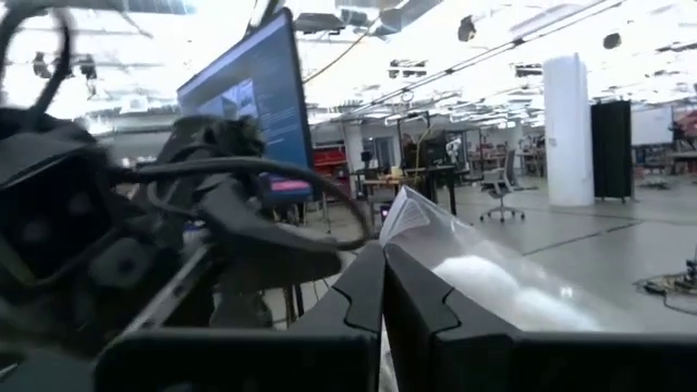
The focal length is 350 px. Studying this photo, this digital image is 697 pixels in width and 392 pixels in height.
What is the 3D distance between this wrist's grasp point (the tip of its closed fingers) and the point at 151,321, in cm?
11.4

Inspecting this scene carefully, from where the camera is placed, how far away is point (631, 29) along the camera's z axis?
5262 millimetres

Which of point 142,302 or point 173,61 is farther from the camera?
point 173,61

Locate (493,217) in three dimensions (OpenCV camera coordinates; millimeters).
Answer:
(2224, 304, 5398)

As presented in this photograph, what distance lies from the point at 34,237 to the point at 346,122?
5747 millimetres

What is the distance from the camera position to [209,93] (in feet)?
3.46

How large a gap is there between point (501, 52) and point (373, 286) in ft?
20.18

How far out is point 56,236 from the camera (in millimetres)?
147

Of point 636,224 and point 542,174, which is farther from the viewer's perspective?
point 542,174

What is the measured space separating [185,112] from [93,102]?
472.5 centimetres

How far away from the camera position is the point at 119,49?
4430 mm

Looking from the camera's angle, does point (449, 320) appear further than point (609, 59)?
No

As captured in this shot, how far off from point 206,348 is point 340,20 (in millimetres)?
4495

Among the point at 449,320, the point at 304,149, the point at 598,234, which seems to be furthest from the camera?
the point at 598,234

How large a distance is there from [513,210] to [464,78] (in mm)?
2243

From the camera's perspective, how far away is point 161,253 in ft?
0.57

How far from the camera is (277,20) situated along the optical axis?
0.77 metres

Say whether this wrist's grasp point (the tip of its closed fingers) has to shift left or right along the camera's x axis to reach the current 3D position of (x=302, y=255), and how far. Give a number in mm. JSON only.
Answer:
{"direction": "left", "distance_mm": 31}

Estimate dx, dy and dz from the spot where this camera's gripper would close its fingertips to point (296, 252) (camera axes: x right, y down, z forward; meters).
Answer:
(-0.033, 0.006, 0.046)

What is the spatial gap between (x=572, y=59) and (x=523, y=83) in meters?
0.73

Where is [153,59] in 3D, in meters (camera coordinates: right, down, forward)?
(-2.540, -1.794, 4.567)

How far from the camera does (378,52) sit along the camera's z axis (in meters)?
5.51

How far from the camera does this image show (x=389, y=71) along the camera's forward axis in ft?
18.56

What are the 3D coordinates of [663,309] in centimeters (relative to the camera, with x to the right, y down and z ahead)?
(211.3, 75.4, 235.2)

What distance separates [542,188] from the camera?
604.4 cm

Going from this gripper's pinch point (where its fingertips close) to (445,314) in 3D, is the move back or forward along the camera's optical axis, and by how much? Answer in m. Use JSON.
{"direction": "back", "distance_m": 0.045}

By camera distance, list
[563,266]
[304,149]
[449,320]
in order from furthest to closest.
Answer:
1. [563,266]
2. [304,149]
3. [449,320]
